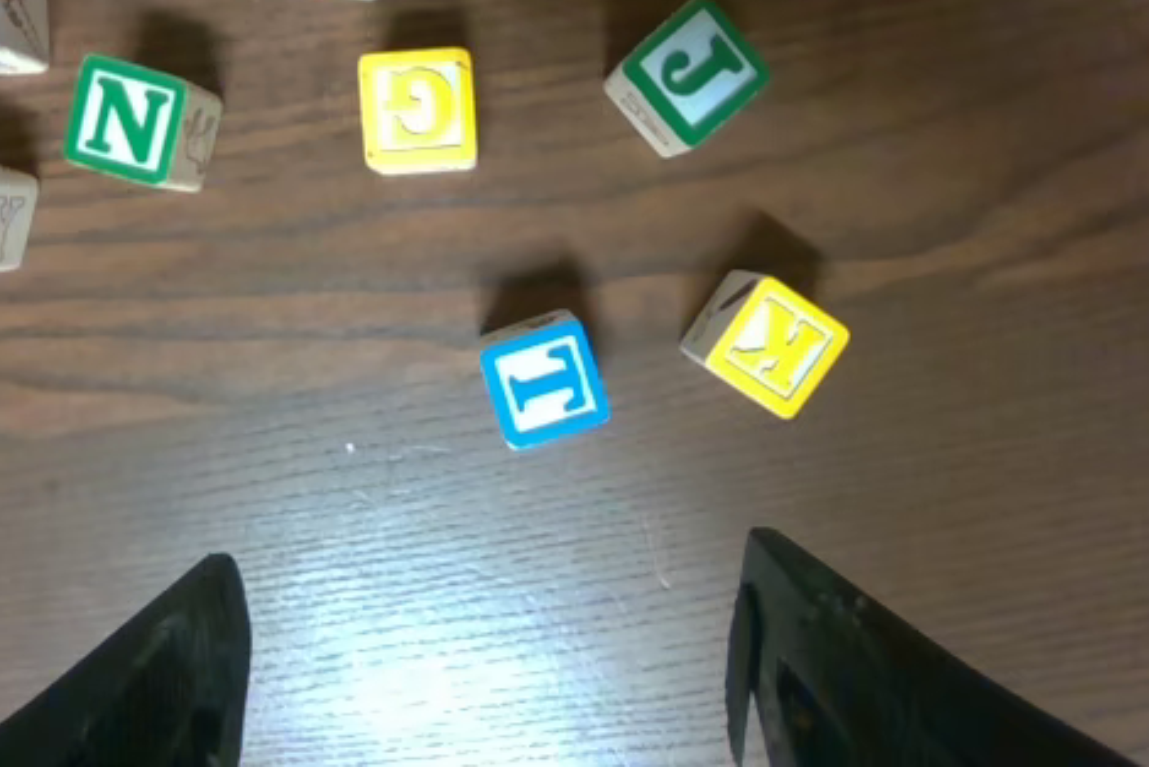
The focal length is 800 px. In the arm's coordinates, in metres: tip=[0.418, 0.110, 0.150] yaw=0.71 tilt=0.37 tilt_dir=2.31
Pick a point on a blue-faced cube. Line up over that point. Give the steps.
Blue-faced cube: pixel (537, 361)
Going straight down, the gripper lands at: (479, 403)
Error right in the picture ≈ 0.016 m
Error up in the picture ≈ 0.017 m
Picture right, in the arm's axes = (cos(yaw), sin(yaw)) = (cos(0.71), sin(0.71)) = (0.758, 0.652)
Picture up, in the arm's axes = (-sin(yaw), cos(yaw)) = (-0.652, 0.758)
Move = error right × picture right + error up × picture up = 0.016 × (0.758, 0.652) + 0.017 × (-0.652, 0.758) = (0.001, 0.023) m
Target = tip + move = (0.418, 0.110) + (0.001, 0.023) = (0.419, 0.133) m
Distance to move = √(0.001² + 0.023²) = 0.023 m
Lined up already (within 0.02 m)? 0.023 ≥ 0.02, so no
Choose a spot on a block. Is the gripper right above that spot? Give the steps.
Block: pixel (689, 77)
Going straight down, the gripper lands at: (479, 403)
Error right in the picture ≈ 0.055 m
Error up in the picture ≈ 0.093 m
Picture right, in the arm's axes = (cos(yaw), sin(yaw)) = (cos(0.71), sin(0.71)) = (0.758, 0.652)
Picture up, in the arm's axes = (-sin(yaw), cos(yaw)) = (-0.652, 0.758)
Move = error right × picture right + error up × picture up = 0.055 × (0.758, 0.652) + 0.093 × (-0.652, 0.758) = (-0.019, 0.106) m
Target = tip + move = (0.418, 0.110) + (-0.019, 0.106) = (0.399, 0.216) m
Distance to move = √((-0.019)² + 0.106²) = 0.108 m
Lined up (within 0.02 m)? 0.108 ≥ 0.02, so no
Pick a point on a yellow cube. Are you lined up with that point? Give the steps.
Yellow cube: pixel (417, 82)
Going straight down, the gripper lands at: (479, 403)
Error right in the picture ≈ -0.017 m
Error up in the picture ≈ 0.091 m
Picture right, in the arm's axes = (cos(yaw), sin(yaw)) = (cos(0.71), sin(0.71)) = (0.758, 0.652)
Picture up, in the arm's axes = (-sin(yaw), cos(yaw)) = (-0.652, 0.758)
Move = error right × picture right + error up × picture up = -0.017 × (0.758, 0.652) + 0.091 × (-0.652, 0.758) = (-0.072, 0.058) m
Target = tip + move = (0.418, 0.110) + (-0.072, 0.058) = (0.346, 0.168) m
Distance to move = √((-0.072)² + 0.058²) = 0.092 m
Lined up (within 0.02 m)? 0.092 ≥ 0.02, so no
